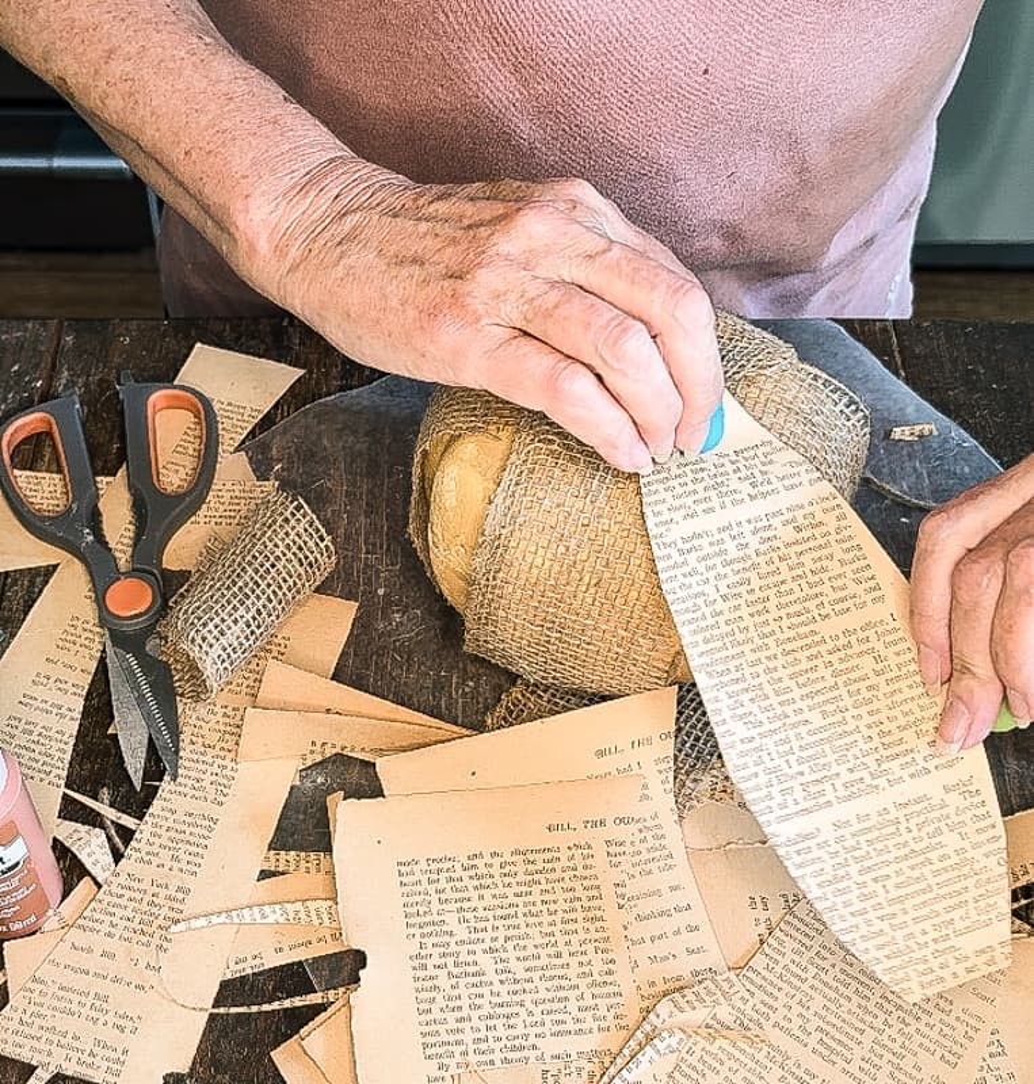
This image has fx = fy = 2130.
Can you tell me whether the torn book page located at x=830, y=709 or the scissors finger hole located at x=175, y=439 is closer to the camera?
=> The torn book page
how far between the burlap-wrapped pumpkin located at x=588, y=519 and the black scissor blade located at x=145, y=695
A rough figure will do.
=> 16 cm
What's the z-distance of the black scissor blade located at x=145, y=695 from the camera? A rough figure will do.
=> 70 cm
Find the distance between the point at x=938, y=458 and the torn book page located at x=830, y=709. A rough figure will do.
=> 15 cm
